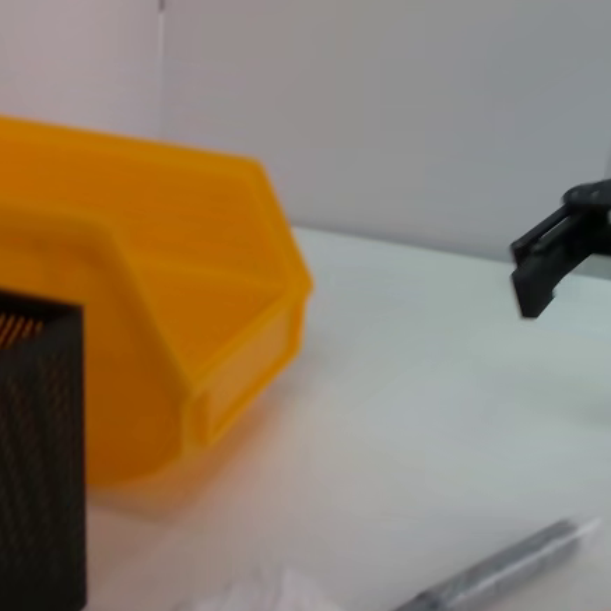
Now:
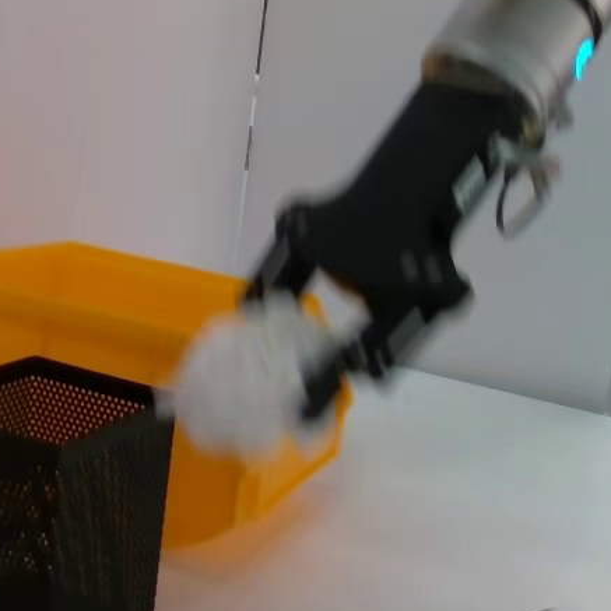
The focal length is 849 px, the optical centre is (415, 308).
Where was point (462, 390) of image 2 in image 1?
[429, 265]
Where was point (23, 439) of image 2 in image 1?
out of view
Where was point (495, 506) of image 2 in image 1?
[483, 400]
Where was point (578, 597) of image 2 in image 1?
[591, 504]
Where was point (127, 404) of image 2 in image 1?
[22, 323]
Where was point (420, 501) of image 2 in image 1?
[397, 399]
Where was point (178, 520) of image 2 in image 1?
[109, 451]
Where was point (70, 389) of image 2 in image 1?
out of view
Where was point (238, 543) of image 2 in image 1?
[187, 468]
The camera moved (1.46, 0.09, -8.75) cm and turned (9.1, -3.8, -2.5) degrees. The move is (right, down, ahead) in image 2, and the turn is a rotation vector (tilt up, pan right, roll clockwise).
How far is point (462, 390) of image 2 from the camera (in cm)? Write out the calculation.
In image 1: (429, 265)
Lens distortion: small
Without the rotation = (429, 265) rotated by (-9.1, 3.8, 2.5) degrees = (485, 402)
Disparity in x = 485 − 462 = 23 px
Pixels from centre = 485 − 415 = 70 px
Depth = (focal length × move right − pixels from centre × move ahead) / disparity = (849 × 1.46 − 70 × (-8.75)) / 23 = (1239.54 − (-612.5)) / 23 = 1852.04 / 23 = 80.5 cm
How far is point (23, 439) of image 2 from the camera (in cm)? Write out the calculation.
In image 1: out of view, so can't triangulate
Depth by eye ≈ 28.4 cm
